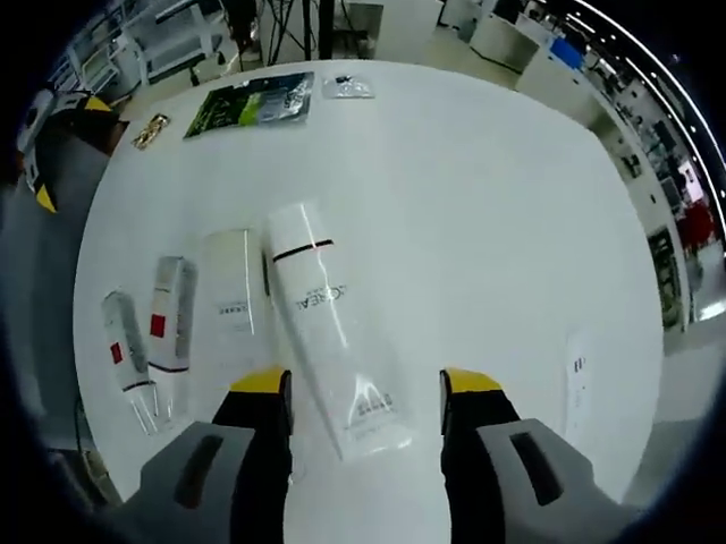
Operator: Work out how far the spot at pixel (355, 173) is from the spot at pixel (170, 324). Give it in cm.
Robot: 19.0
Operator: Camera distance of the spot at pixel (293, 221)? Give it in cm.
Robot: 17.3
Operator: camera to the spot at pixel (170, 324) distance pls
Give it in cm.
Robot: 12.6
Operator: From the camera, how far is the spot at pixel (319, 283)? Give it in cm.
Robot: 16.2
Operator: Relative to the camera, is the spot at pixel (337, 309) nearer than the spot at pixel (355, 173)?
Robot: Yes.
